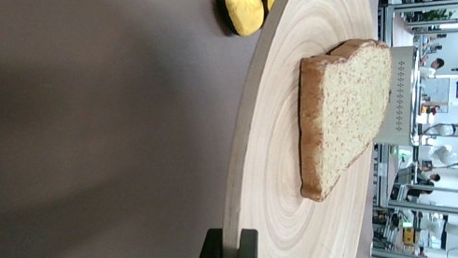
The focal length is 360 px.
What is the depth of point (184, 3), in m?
0.334
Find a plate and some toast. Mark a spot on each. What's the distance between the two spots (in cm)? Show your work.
Plate: at (289, 207), depth ≈ 24.5 cm
Toast: at (345, 118), depth ≈ 26.6 cm
Difference across the image ≈ 7.5 cm
Depth difference = 26.6 - 24.5 = 2.1 cm
Total distance = sqrt(difference across the image^2 + depth difference^2) = sqrt(7.5^2 + 2.1^2) = 7.8 cm
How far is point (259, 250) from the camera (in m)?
0.205
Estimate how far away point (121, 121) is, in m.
0.271
